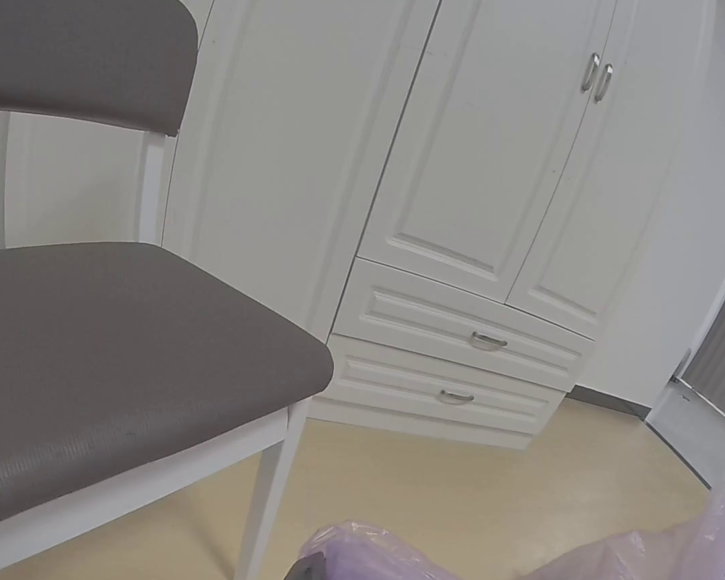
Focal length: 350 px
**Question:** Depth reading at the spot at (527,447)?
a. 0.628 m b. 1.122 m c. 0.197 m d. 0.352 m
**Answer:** b

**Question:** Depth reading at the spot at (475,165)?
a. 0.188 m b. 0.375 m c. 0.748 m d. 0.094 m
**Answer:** c

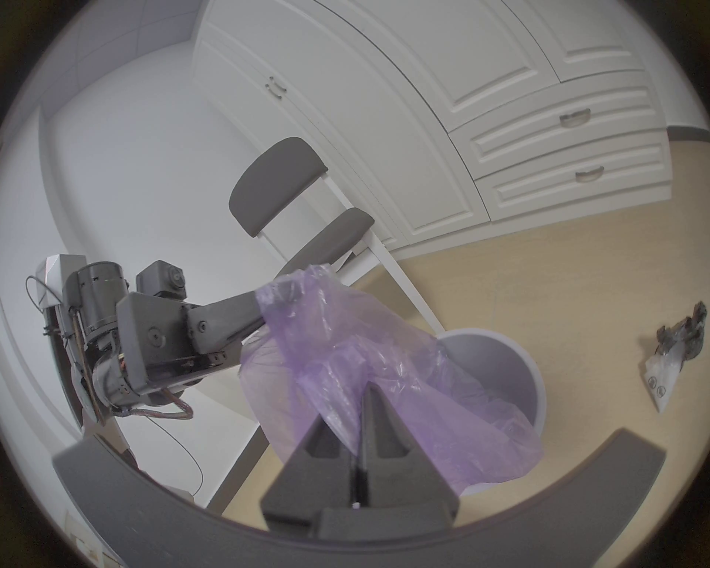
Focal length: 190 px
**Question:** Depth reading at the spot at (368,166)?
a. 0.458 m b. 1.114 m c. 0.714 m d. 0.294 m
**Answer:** c

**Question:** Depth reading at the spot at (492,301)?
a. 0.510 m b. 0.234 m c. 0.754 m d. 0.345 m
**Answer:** a

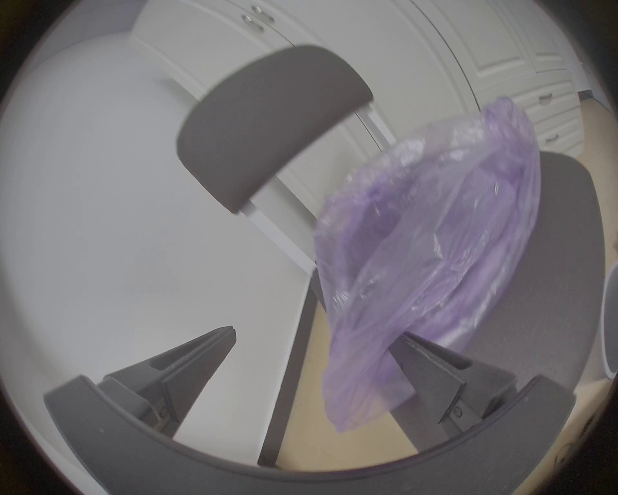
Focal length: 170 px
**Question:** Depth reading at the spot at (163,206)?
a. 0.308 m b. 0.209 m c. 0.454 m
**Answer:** c

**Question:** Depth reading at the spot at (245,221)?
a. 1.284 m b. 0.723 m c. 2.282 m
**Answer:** b

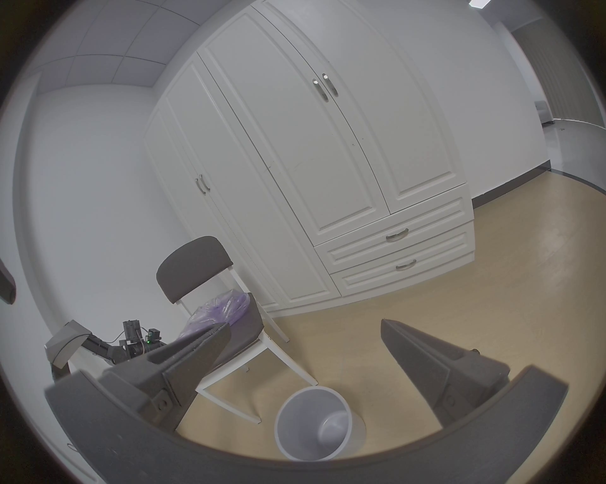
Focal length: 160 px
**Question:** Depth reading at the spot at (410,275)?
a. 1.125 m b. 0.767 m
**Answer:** b

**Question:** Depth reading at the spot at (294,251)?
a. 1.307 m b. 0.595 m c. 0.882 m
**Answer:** c

